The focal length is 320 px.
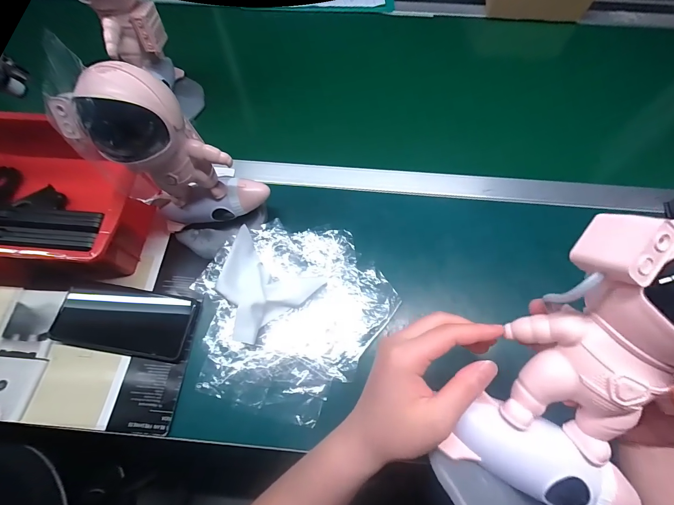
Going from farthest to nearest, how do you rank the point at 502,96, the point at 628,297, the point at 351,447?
the point at 502,96
the point at 351,447
the point at 628,297

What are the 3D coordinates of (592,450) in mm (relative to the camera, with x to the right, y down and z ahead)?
(175, 135, 220)

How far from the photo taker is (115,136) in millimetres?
256

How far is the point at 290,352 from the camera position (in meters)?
0.38

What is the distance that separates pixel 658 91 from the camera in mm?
803

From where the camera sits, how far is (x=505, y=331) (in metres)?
0.23

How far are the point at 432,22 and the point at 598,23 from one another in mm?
315

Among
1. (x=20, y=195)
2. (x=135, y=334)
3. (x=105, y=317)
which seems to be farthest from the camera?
(x=135, y=334)

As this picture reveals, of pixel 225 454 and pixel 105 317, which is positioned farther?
pixel 225 454

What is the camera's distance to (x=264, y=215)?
17.73 inches

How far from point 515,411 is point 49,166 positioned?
61.5cm

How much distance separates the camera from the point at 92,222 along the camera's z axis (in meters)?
0.33

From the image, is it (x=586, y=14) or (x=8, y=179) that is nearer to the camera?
(x=8, y=179)

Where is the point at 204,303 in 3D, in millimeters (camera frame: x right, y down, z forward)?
(-167, 64, 407)

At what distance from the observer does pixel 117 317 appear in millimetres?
464

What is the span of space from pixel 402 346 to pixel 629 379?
133 millimetres

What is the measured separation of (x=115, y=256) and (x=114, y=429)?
0.617 ft

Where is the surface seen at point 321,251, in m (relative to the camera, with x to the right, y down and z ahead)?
(-0.021, -0.001, 0.440)

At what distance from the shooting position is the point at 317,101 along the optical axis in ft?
2.53

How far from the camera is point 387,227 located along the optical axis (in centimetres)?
45.7

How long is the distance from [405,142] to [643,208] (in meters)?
0.53

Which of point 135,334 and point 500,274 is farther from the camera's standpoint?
point 135,334

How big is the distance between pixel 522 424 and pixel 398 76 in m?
0.77
